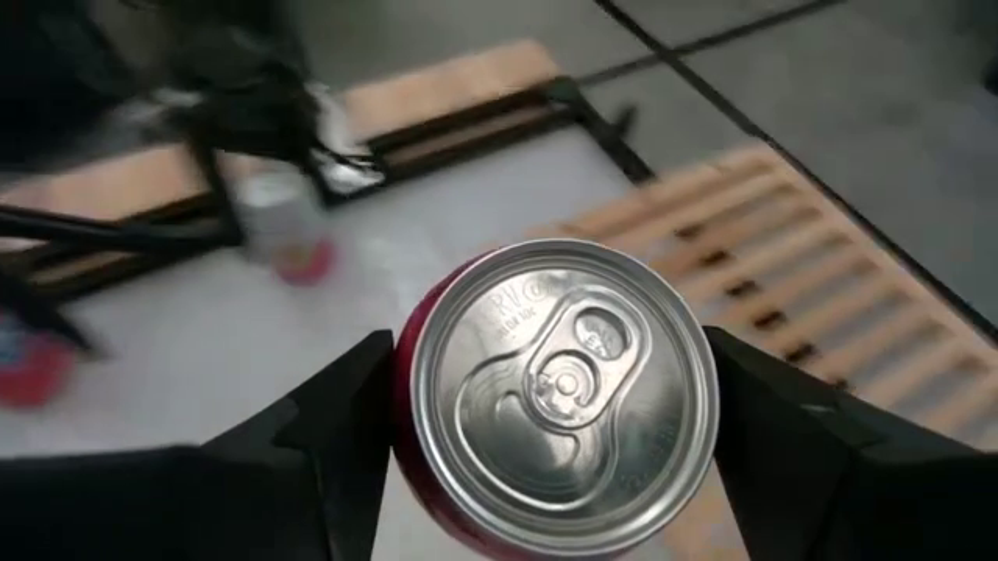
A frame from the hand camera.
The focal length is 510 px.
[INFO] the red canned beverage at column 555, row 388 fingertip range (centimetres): 2
